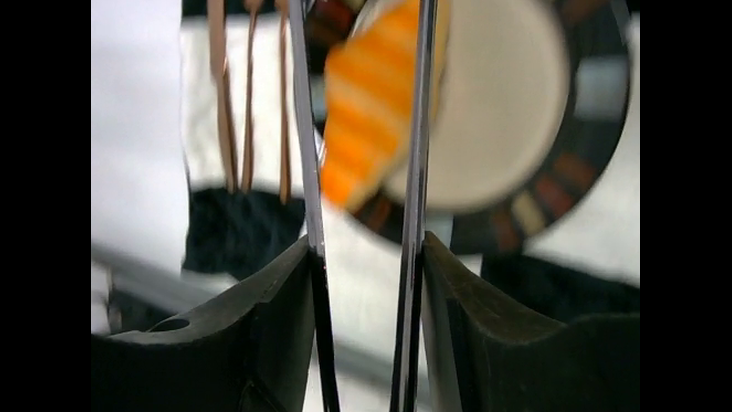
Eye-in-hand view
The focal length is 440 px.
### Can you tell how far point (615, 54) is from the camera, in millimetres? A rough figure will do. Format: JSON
{"answer_mm": 212}

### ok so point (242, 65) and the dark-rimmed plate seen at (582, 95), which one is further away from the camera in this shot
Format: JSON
{"answer": "point (242, 65)"}

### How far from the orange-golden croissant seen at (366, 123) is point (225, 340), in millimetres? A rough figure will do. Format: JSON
{"answer_mm": 210}

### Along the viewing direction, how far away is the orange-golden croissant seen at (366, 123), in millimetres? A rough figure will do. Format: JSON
{"answer_mm": 262}

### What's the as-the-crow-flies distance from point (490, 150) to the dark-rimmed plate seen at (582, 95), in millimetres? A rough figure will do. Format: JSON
{"answer_mm": 62}

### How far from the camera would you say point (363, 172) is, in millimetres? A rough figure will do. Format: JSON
{"answer_mm": 281}

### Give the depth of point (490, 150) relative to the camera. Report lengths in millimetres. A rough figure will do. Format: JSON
{"answer_mm": 270}

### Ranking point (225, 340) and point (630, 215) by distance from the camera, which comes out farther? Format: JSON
{"answer": "point (630, 215)"}

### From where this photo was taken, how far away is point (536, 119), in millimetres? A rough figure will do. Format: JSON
{"answer_mm": 251}

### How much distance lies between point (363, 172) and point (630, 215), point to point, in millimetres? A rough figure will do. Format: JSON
{"answer_mm": 159}

